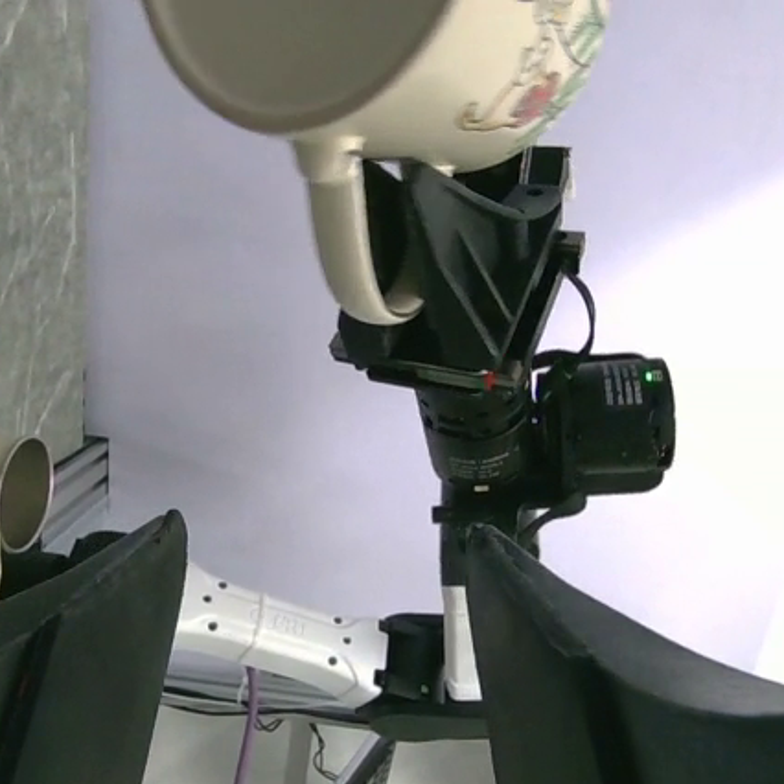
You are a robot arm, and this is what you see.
Tell me how far into the scene the cream mug at (448, 83) sits, measured from the camera. I need it in centimetres.
about 17.6 centimetres
Is the cream mug at (448, 83) on the gripper's right or left side?
right
